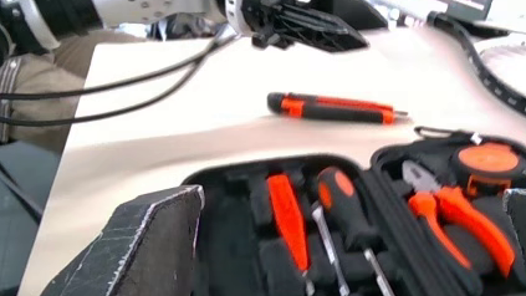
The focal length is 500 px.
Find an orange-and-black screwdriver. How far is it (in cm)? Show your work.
Pixel: (285, 103)
Opposite edges: (267, 103), (407, 115)
Size in pixels = √((407 − 267)² + (115 − 103)²) = 141 px
Physical size ≈ 14.8 cm
Depth = focal length × physical size / size in pixels = 500 × 14.8 / 141 = 52.5 cm
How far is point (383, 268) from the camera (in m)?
0.30
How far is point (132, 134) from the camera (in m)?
0.48
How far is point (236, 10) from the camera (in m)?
0.39
